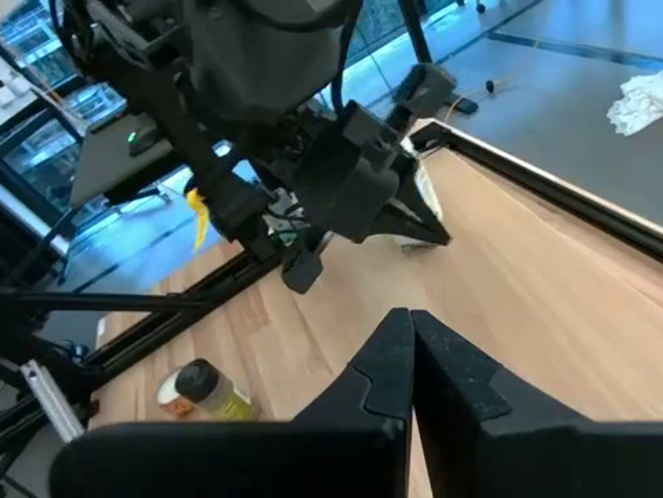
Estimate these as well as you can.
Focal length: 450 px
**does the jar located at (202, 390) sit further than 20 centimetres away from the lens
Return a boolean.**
True

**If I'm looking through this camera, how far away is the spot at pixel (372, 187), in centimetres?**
27.6 centimetres from the camera.

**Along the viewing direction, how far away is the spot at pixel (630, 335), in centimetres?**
About 26.8 centimetres.

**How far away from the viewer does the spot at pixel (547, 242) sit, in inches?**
13.9 inches.

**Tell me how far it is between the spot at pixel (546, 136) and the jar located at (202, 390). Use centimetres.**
Somewhere around 192.7 centimetres.

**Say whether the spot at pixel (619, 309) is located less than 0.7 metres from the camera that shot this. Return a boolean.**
True

